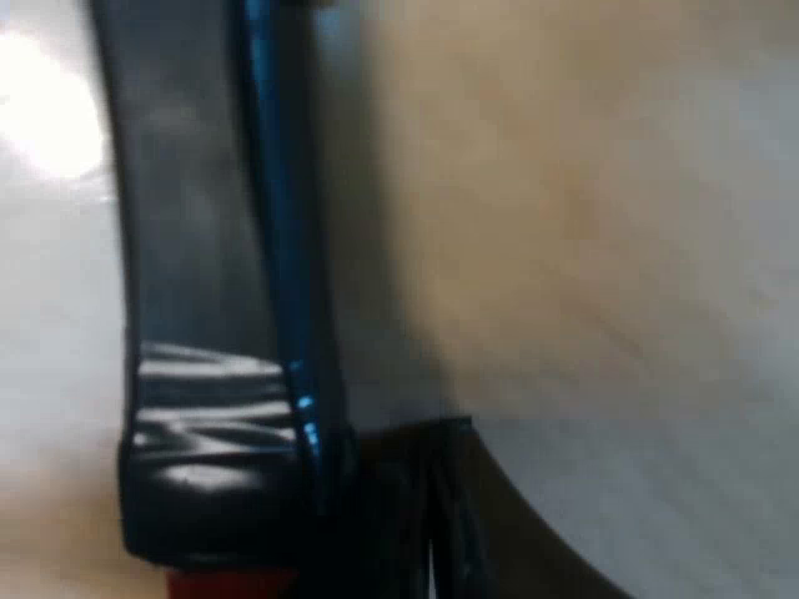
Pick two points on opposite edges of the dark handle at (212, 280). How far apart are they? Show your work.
True span ≈ 2.6 cm
Endpoints: (125, 286), (326, 273)
Apparent span = sqrt((326 - 125)^2 + (286 - 273)^2) = 201 px
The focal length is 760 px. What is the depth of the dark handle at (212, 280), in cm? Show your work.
Depth = focal length * true span / apparent span = 760 * 2.6 / 201 = 9.8 cm
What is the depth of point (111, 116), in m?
0.09
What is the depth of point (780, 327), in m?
0.12
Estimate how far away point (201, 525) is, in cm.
9.0
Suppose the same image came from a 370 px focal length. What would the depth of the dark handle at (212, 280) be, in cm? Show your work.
Depth = focal length * true span / apparent span = 370 * 2.6 / 201 = 4.8 cm
